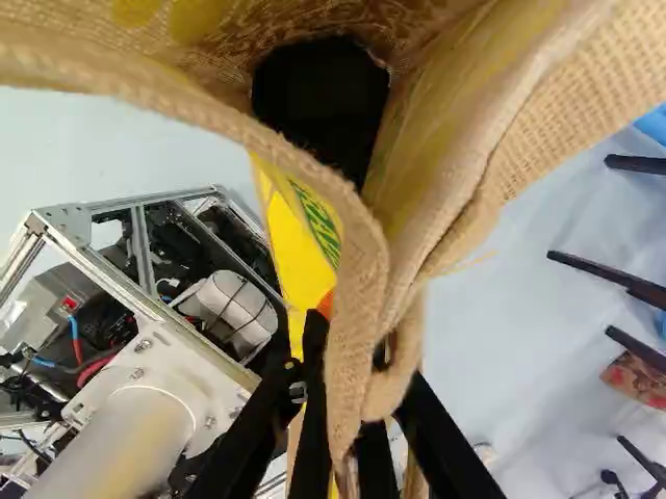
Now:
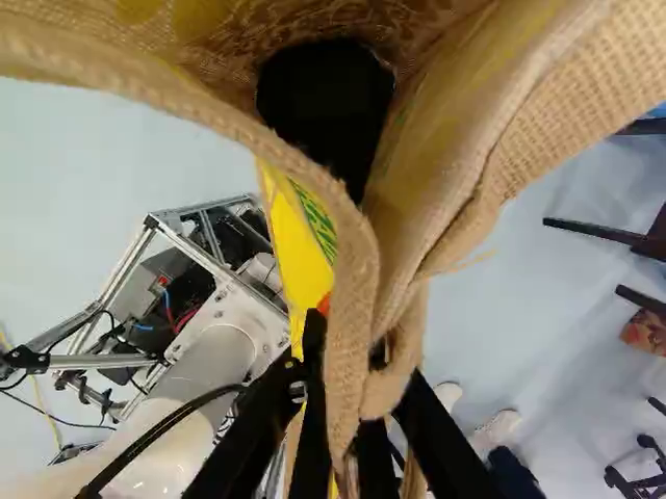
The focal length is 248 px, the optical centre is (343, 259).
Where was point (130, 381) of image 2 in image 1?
[19, 435]
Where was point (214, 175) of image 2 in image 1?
[177, 156]
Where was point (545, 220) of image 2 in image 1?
[550, 254]
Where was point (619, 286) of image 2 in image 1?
[610, 327]
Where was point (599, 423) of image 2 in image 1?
[569, 459]
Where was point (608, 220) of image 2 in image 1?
[611, 260]
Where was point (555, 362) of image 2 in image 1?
[536, 398]
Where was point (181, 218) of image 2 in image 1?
[95, 219]
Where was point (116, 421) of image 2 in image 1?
[9, 477]
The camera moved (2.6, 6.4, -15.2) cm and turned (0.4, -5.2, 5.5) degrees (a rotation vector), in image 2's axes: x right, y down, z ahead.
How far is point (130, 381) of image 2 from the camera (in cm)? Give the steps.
In image 1: (19, 435)
Lens distortion: too large to triangulate
Depth by eye ≈ 59.5 cm
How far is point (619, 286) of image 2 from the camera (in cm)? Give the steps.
In image 1: (610, 327)
Lens distortion: too large to triangulate
Depth by eye ≈ 110.2 cm
